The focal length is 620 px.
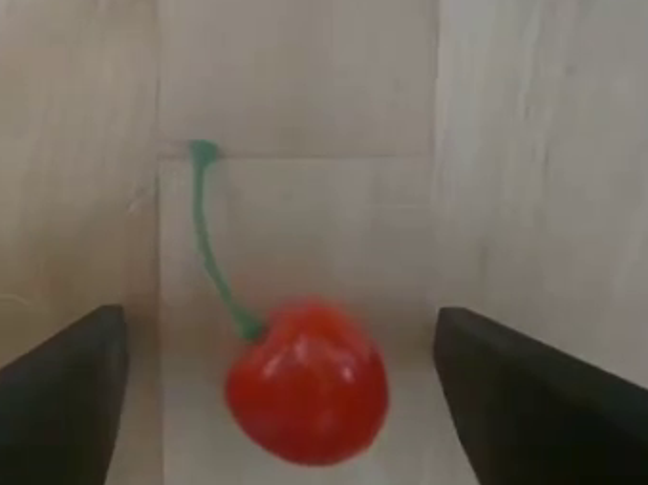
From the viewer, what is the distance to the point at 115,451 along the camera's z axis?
0.109 m

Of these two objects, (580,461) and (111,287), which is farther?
(111,287)

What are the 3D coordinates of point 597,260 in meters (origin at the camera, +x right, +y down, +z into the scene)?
(0.048, 0.003, 0.122)

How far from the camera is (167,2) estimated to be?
0.101m

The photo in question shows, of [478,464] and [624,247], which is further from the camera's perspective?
[624,247]

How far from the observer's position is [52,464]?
0.071 m

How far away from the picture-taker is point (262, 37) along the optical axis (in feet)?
0.345

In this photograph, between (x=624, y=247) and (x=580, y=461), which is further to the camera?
(x=624, y=247)

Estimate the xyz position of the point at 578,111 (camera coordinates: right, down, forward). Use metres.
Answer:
(0.044, -0.023, 0.118)

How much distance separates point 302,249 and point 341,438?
0.032 meters

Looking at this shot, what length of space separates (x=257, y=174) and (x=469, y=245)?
0.131 ft

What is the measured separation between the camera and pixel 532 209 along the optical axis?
4.66 inches

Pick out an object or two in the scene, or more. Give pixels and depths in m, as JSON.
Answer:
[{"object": "red cherry", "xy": [306, 380], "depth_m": 0.097}]

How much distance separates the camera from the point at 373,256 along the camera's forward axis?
0.374 ft

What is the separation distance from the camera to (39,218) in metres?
0.101

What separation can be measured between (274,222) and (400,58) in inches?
1.40

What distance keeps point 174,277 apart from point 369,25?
55mm

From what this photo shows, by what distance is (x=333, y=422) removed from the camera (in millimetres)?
98
